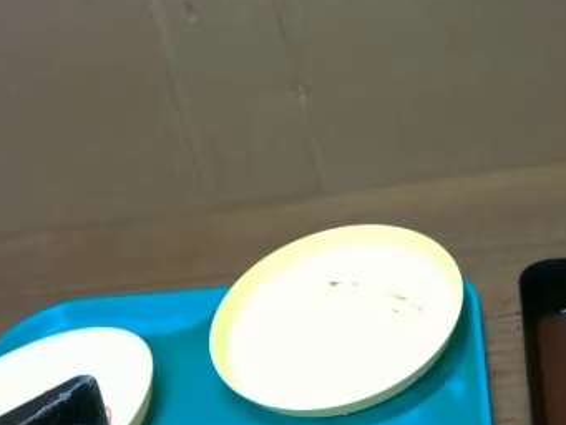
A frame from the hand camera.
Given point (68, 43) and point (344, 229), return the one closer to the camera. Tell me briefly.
Point (344, 229), it seems.
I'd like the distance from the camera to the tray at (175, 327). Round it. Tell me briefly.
Somewhere near 0.48 m.
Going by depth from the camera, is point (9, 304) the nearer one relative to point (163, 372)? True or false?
False.
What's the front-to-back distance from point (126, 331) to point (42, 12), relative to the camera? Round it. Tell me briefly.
Roughly 0.16 m.
